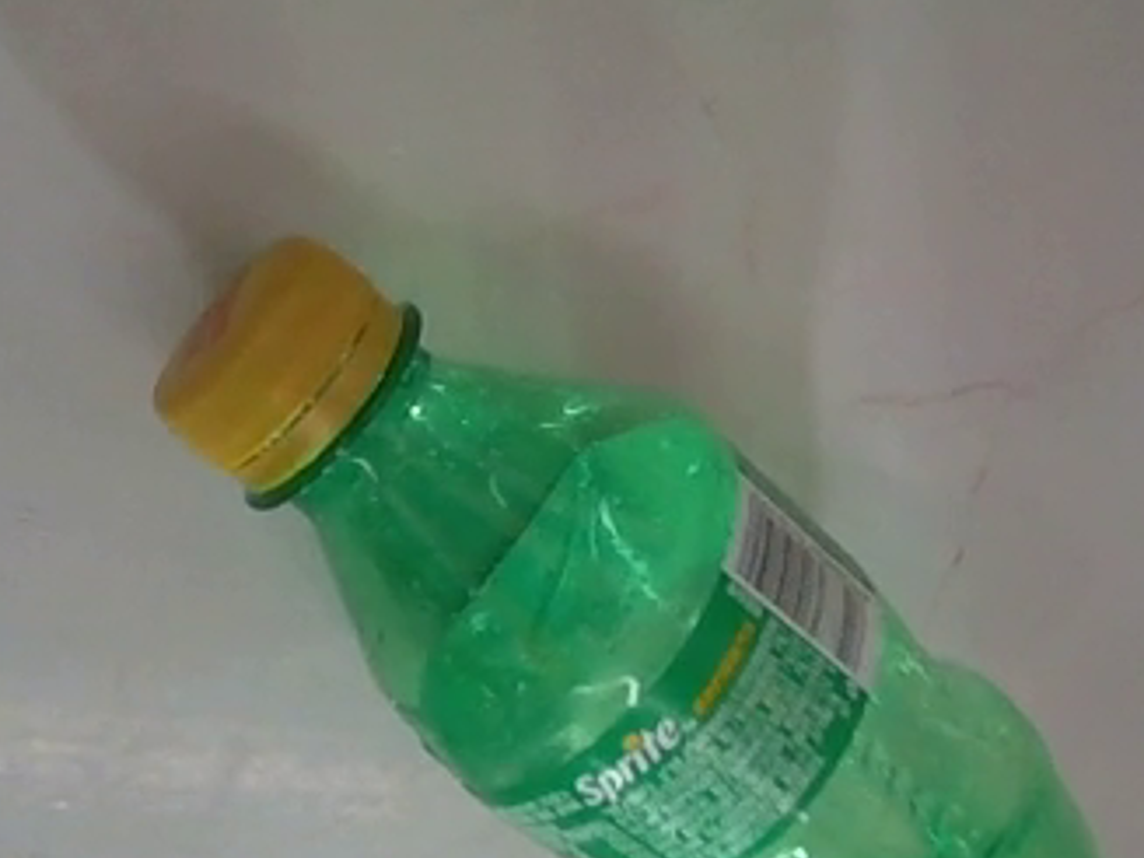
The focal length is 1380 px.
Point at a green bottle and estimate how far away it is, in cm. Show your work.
Location: (603, 618)
Endpoints: (483, 802), (774, 485)
Size in the image = √((774 - 483)² + (802 - 485)²) = 430 px
Actual size ≈ 5.7 cm
Distance from the camera = focal length × actual size / size in the image = 1380 × 5.7 / 430 = 18.3 cm
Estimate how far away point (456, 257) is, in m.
0.200
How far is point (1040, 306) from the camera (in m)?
0.264
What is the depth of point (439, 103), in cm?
19.3
